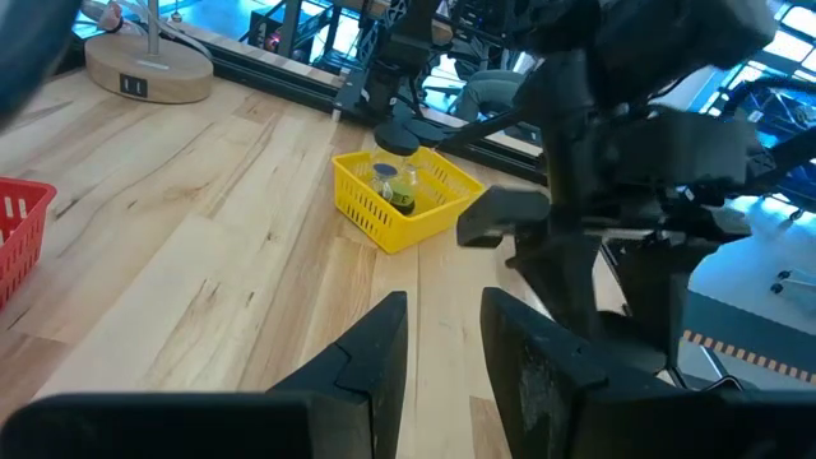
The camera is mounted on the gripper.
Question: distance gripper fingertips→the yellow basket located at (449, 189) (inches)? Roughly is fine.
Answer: 16

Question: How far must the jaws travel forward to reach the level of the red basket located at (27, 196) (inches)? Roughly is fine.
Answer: 6

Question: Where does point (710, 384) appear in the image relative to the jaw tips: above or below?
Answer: below

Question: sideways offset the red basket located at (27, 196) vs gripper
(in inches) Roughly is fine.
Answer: 10 to the left

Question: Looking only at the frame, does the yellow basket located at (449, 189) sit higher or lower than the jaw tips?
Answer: higher

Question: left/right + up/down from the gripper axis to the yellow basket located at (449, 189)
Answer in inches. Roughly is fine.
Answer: 1 to the right, 3 down

